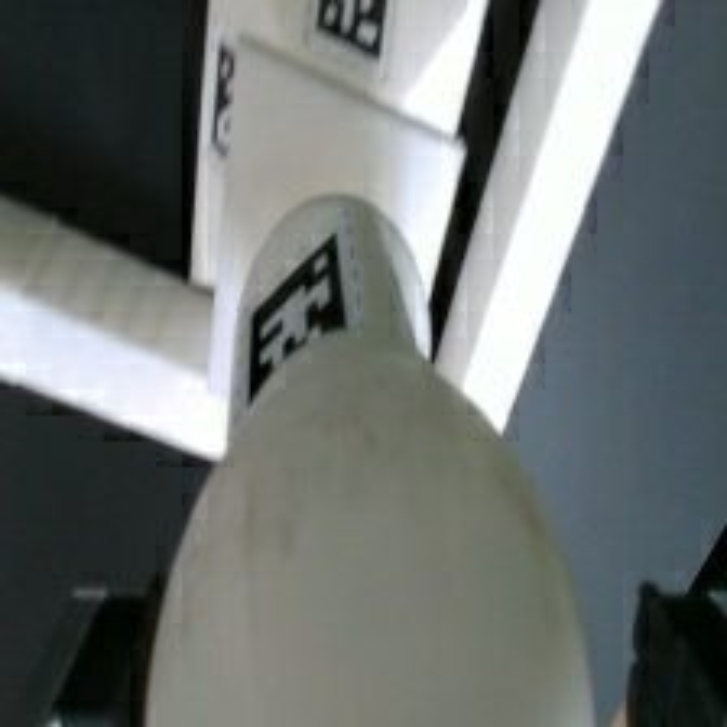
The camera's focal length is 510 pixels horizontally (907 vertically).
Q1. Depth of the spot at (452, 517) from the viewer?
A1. About 6.4 centimeters.

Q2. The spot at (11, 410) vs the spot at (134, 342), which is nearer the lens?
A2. The spot at (134, 342).

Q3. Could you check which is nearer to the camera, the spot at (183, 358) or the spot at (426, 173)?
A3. The spot at (426, 173).

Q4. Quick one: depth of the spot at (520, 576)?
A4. About 6.4 centimeters.

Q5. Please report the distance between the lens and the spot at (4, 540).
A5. About 23.4 centimeters.

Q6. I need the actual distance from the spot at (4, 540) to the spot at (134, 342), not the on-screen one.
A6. About 11.5 centimeters.

